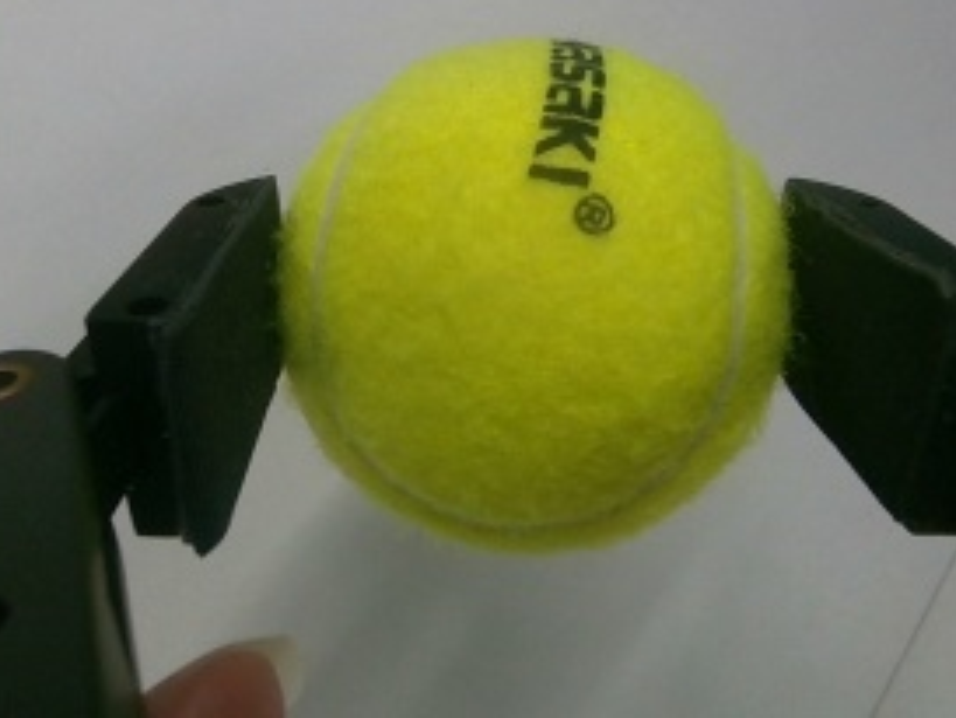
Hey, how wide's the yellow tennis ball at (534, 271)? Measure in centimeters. 6.6 cm.
